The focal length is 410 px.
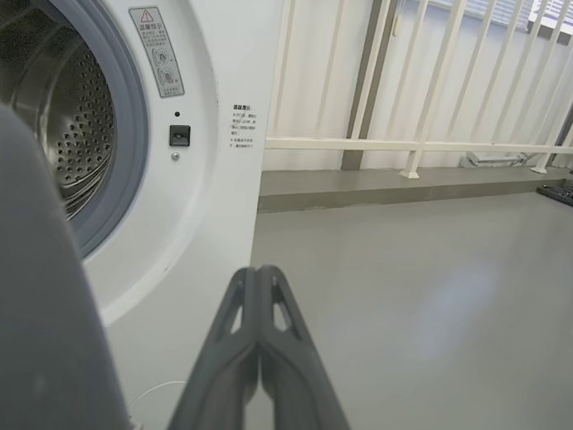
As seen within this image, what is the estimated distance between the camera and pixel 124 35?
0.340 m

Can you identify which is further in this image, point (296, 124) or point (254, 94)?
point (296, 124)

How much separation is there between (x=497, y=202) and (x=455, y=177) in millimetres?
224

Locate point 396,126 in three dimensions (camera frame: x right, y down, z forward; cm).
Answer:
(44.5, -35.3, 166.0)

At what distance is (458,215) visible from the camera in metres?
1.657

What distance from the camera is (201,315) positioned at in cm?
49.7

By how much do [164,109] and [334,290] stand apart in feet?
2.430

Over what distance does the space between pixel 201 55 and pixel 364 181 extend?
139.0 centimetres

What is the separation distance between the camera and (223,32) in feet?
1.200

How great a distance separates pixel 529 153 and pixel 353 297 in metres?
1.554

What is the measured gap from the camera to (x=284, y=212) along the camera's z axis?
1.456 meters

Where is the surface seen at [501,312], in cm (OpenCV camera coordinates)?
(53.8, 24.6, 104.6)

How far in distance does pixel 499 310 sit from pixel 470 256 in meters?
0.291

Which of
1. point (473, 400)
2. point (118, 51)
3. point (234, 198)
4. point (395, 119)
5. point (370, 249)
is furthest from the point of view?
point (395, 119)

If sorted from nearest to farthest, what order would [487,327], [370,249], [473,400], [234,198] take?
[234,198], [473,400], [487,327], [370,249]

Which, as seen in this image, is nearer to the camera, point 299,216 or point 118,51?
point 118,51

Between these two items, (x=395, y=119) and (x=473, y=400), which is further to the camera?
(x=395, y=119)

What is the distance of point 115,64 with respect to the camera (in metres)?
0.345

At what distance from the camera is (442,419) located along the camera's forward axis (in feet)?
2.315

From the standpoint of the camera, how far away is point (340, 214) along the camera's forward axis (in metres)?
1.508

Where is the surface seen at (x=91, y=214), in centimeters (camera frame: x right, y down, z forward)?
(-19.0, 0.0, 39.1)

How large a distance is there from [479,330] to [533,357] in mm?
115

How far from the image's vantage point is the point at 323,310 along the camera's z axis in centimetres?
94.1
